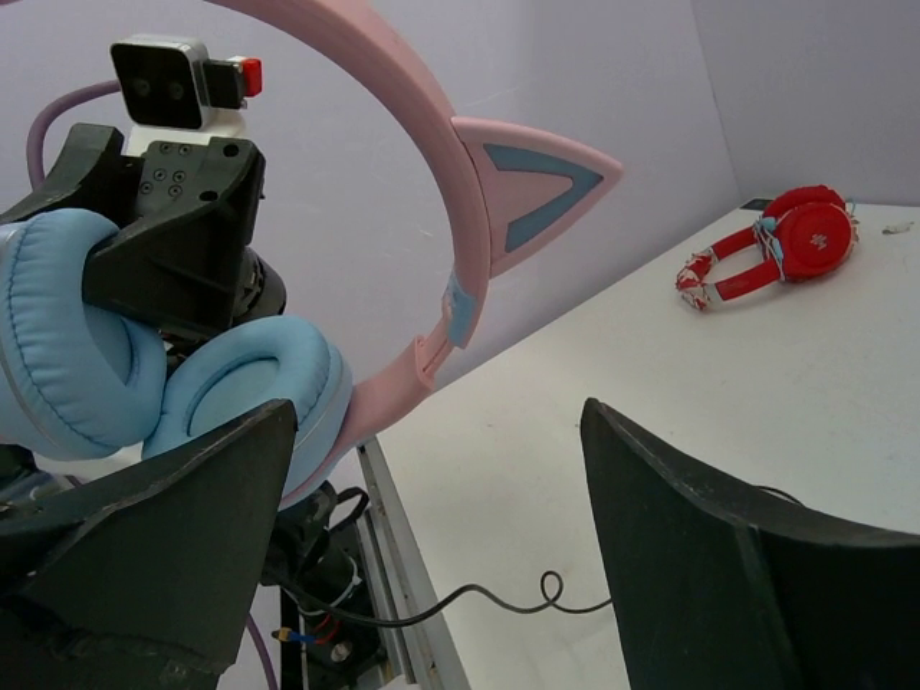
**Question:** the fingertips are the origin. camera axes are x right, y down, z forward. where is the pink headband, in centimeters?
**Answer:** (2.2, -6.6, 1.5)

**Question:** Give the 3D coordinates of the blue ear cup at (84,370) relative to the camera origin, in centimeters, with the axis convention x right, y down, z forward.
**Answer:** (-12.7, 0.6, 18.8)

